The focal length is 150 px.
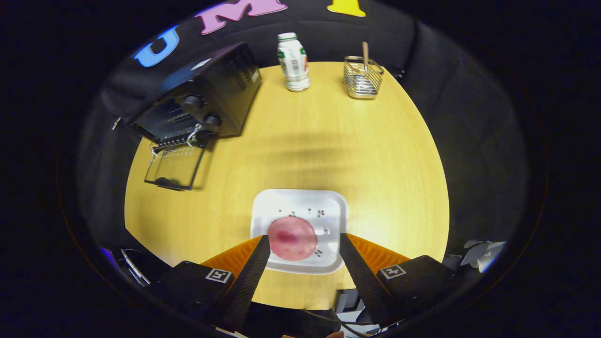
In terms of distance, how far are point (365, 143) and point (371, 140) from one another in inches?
0.73

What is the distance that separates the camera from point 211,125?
23.1cm

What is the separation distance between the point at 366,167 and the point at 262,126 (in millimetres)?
244

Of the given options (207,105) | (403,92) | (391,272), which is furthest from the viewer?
(403,92)

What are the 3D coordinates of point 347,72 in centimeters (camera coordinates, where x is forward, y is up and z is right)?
(28.4, 28.7, 10.4)

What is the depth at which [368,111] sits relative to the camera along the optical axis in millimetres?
304

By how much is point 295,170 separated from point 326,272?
0.215m

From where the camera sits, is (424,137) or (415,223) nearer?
(415,223)

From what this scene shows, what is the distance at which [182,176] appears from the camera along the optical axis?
0.309 meters

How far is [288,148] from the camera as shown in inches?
11.68

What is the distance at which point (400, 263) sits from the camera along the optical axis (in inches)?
2.67

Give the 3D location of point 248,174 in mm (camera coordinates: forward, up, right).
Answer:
(289, 1, -111)

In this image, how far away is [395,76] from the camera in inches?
21.52

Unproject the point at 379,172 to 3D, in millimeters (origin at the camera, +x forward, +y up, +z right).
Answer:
(255, 6, 134)

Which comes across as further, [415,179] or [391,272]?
[415,179]

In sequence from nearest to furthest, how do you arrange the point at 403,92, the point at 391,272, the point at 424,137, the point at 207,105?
the point at 391,272
the point at 207,105
the point at 424,137
the point at 403,92

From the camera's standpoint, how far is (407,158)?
255mm

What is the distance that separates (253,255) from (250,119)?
1.129 feet

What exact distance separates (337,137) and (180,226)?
0.439m

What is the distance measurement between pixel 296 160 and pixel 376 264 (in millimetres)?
238

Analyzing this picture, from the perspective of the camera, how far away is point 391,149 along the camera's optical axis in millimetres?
266

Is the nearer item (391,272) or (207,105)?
(391,272)

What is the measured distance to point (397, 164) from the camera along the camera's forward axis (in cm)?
25.5
